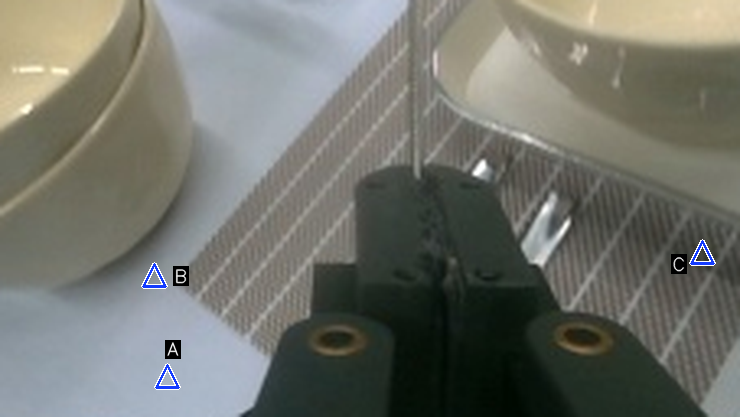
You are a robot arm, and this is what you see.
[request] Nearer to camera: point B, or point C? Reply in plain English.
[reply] That would be point C.
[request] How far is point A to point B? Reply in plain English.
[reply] I'd say 3.8 centimeters.
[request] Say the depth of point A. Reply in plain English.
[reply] About 22.0 centimeters.
